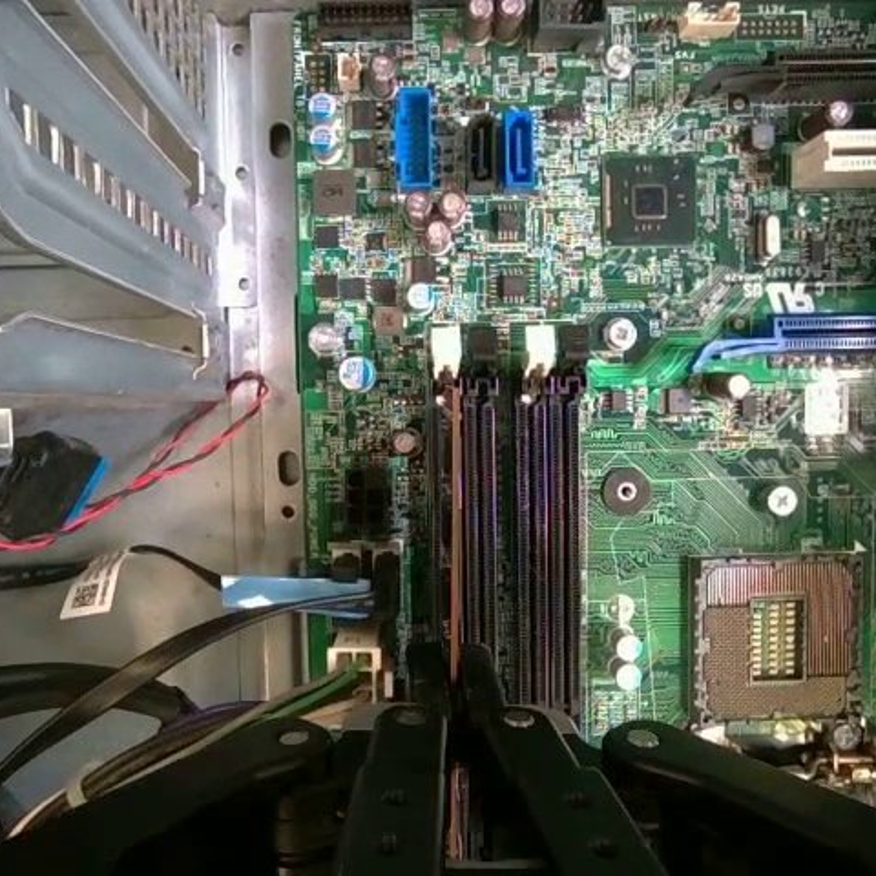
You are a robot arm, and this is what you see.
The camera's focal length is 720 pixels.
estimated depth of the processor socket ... 182 mm.
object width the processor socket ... 41 mm.
